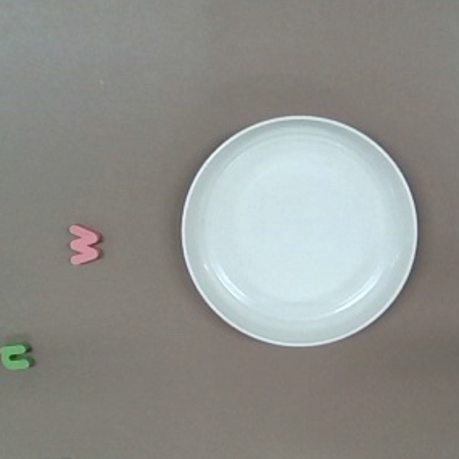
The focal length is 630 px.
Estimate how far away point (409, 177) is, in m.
0.541
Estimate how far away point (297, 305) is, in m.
0.562
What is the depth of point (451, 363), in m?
0.579
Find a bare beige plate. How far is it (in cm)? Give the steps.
Location: (300, 231)
Edge pixels: (181, 231), (417, 231)
Size in pixels = 417 − 181 = 236 px
Physical size ≈ 20.1 cm
Distance = focal length × physical size / size in pixels = 630 × 20.1 / 236 = 53.7 cm
